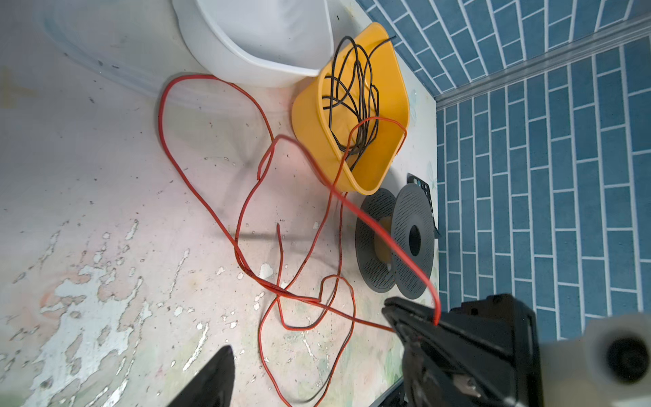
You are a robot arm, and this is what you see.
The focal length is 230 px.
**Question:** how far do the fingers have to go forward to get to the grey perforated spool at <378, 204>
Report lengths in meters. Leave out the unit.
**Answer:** 0.364

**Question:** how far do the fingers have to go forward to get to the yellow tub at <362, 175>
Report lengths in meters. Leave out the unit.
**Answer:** 0.303

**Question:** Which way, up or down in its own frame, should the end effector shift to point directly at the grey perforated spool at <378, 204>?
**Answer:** down

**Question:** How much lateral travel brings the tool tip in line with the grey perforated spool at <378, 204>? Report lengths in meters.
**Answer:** right 0.130

